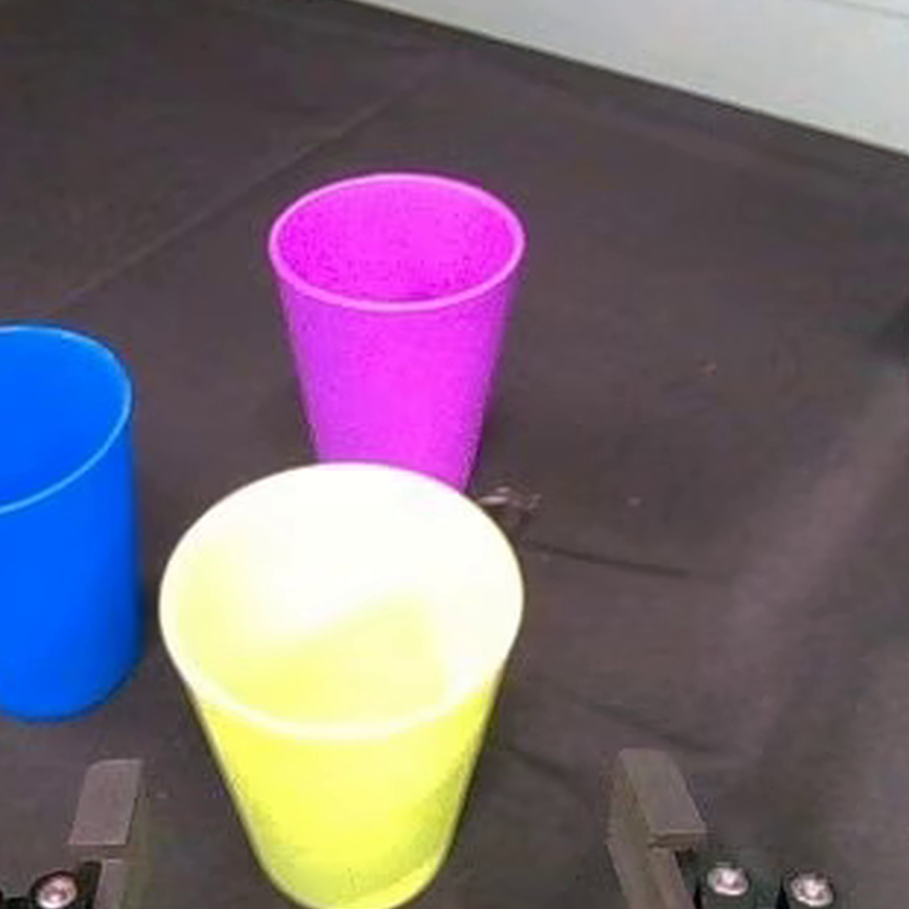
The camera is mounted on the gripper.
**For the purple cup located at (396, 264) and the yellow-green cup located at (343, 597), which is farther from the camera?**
The purple cup.

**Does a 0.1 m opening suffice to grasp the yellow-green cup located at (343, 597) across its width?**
Yes.

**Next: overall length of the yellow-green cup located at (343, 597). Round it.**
About 0.09 m.

